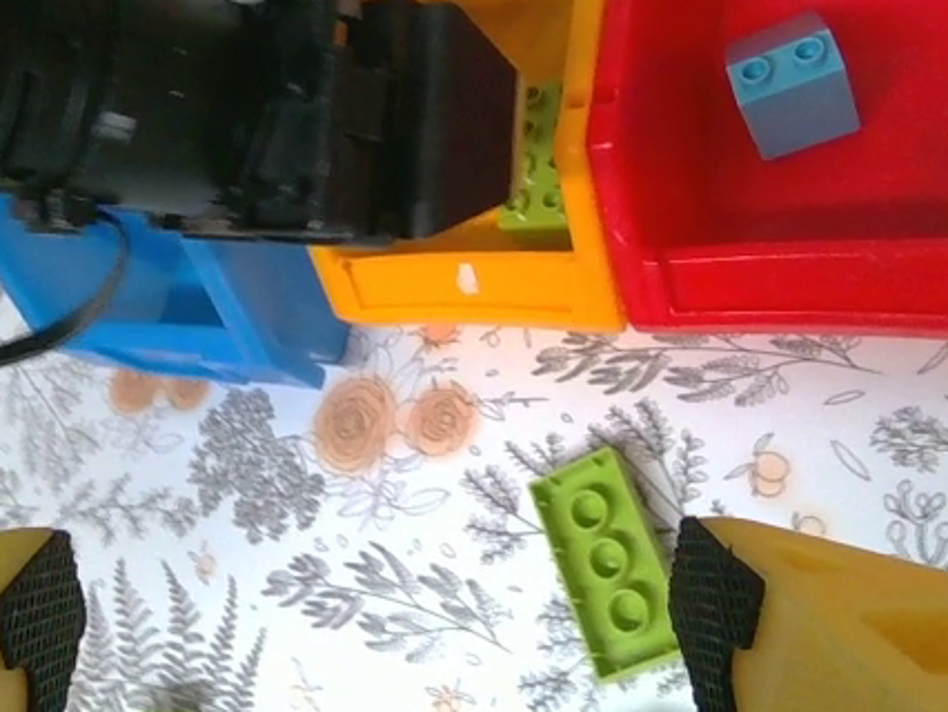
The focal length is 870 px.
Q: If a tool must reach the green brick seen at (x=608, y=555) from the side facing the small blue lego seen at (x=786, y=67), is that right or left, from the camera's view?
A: right
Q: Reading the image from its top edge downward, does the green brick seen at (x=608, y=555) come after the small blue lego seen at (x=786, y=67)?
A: yes
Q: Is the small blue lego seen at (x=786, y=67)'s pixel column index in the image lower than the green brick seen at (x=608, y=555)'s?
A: no
